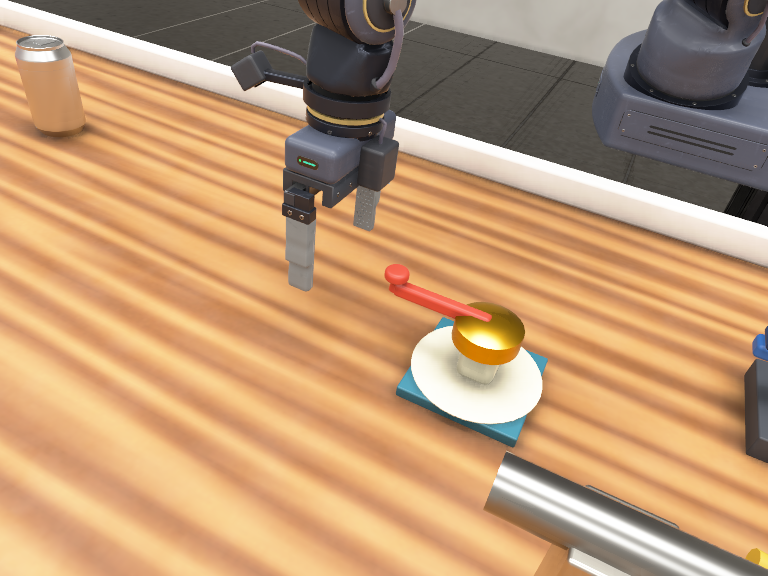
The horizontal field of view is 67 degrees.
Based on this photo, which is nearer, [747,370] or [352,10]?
[352,10]

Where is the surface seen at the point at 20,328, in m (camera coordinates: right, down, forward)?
(-0.330, 0.037, 0.527)

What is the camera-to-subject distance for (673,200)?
76.6cm

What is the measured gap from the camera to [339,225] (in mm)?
716

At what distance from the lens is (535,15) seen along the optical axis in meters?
4.17

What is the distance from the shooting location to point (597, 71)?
4057mm

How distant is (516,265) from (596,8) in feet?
13.15

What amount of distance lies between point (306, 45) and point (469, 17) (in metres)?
1.36

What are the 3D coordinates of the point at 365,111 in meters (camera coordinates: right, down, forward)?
(-0.014, -0.134, 0.440)

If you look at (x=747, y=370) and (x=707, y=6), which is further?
(x=707, y=6)

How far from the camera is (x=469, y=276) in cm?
66.2

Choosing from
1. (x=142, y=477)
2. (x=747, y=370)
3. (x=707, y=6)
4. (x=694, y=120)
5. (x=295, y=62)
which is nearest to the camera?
(x=142, y=477)

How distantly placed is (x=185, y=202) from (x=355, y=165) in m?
0.34

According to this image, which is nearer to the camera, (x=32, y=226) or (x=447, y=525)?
(x=447, y=525)

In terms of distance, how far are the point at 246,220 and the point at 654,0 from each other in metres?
4.08

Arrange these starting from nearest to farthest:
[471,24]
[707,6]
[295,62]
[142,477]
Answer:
[142,477] → [707,6] → [295,62] → [471,24]

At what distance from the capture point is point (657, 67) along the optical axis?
2.530 ft

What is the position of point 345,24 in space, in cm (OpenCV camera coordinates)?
(-2.6, -17.8, 39.3)

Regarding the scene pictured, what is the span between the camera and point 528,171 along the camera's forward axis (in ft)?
2.67

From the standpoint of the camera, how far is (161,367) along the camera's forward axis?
1.670ft

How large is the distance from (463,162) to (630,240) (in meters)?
0.26

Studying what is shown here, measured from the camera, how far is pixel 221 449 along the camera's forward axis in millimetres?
451

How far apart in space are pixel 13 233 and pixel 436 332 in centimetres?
47.2
